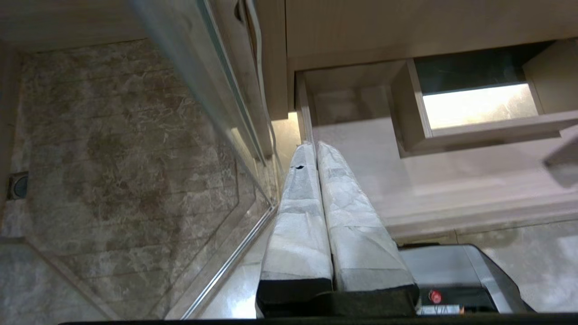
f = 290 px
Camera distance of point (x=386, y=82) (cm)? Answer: It's about 79.5 cm away.
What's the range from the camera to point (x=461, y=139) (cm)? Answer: That's 72.0 cm.
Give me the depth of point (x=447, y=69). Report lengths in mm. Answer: Around 859 mm.
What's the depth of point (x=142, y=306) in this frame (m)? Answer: That's 0.901 m.
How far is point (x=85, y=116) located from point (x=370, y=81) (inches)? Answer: Roughly 39.6 in.
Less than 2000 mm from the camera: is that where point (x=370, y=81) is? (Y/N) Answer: Y.
